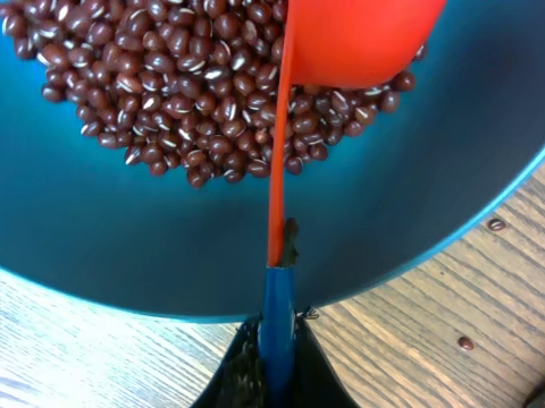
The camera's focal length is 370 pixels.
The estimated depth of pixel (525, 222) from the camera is 18.7 cm.
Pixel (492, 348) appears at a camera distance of 21.2 cm.
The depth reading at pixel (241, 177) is 14.7 cm.
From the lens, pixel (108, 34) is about 13.3 cm away.
